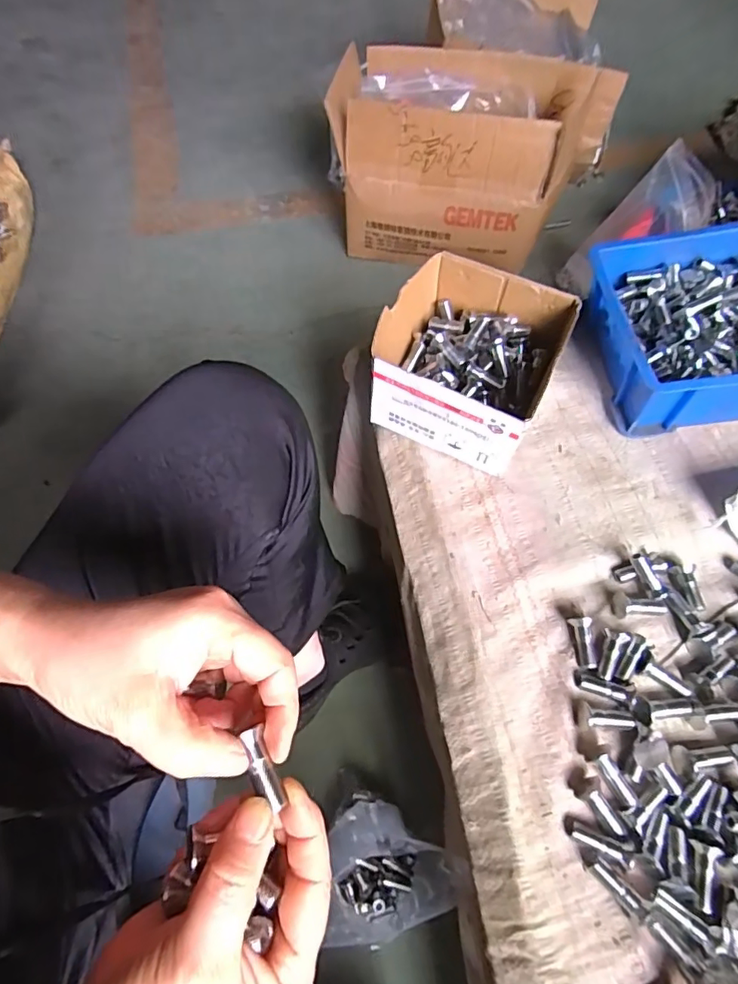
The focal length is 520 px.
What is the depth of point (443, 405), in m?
0.417
